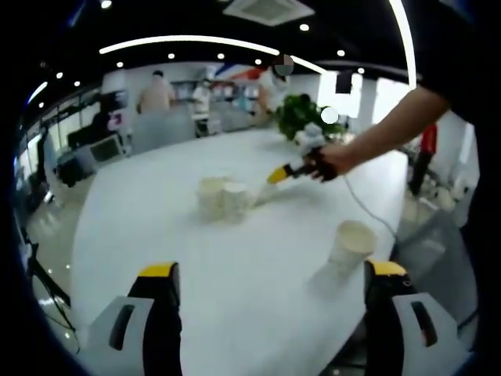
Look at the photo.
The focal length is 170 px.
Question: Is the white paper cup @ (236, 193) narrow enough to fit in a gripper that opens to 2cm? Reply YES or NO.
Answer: NO

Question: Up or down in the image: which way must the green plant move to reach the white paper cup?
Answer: down

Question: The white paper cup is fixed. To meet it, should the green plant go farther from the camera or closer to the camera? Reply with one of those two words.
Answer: closer

